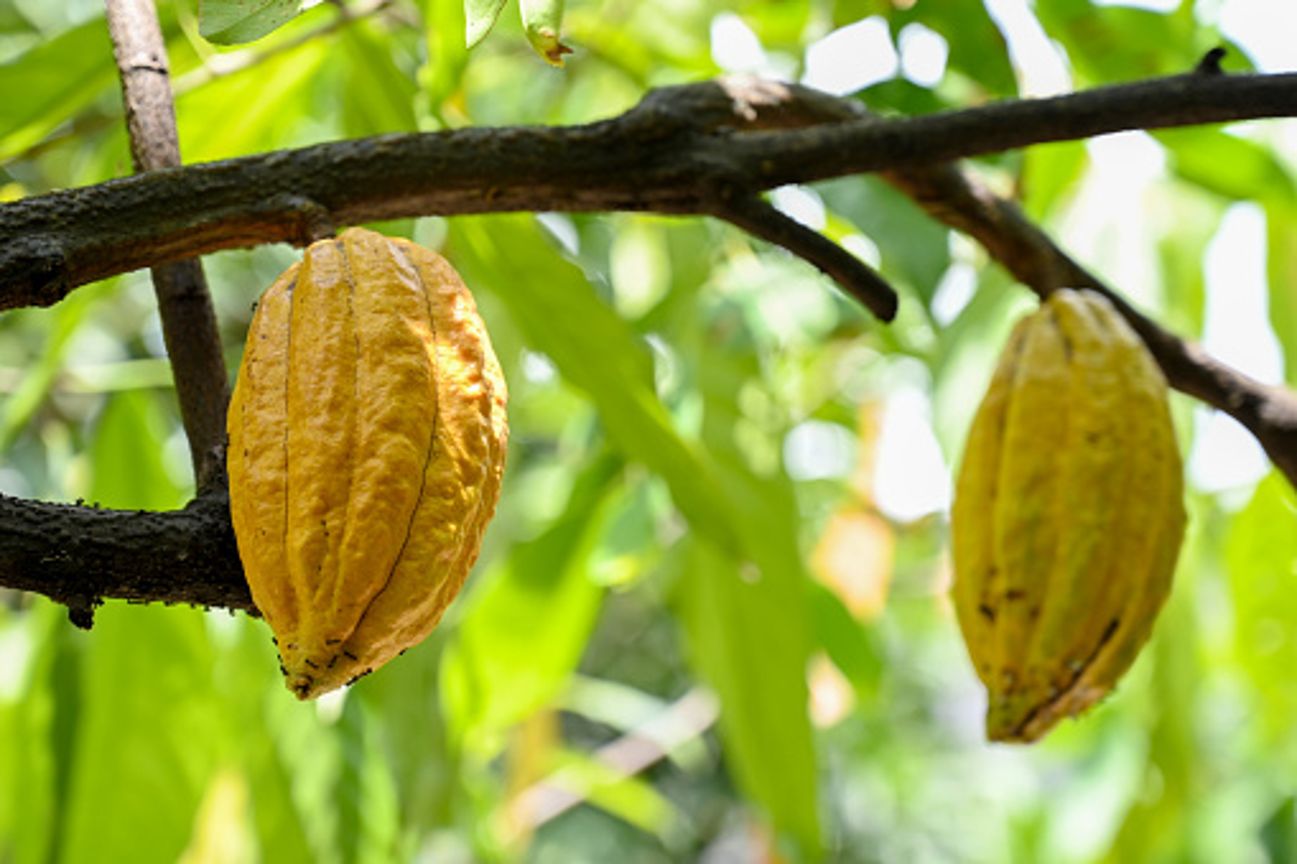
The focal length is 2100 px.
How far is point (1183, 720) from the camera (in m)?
1.435
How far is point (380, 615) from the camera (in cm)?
71.8
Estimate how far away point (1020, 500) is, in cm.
91.4
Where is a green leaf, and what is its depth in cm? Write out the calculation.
Location: (592, 355)
Endpoints: (480, 220), (737, 546)
Span in pixels = sqrt((737 - 480)^2 + (546 - 220)^2) = 415 px
Real span ≈ 21.8 cm
Distance = focal length * real span / span in pixels = 2100 * 21.8 / 415 = 110.3 cm
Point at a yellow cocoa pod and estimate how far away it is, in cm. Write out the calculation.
Location: (363, 454)
Endpoints: (332, 689), (383, 240)
Span in pixels = sqrt((383 - 332)^2 + (689 - 240)^2) = 452 px
Real span ≈ 15.6 cm
Distance = focal length * real span / span in pixels = 2100 * 15.6 / 452 = 72.5 cm
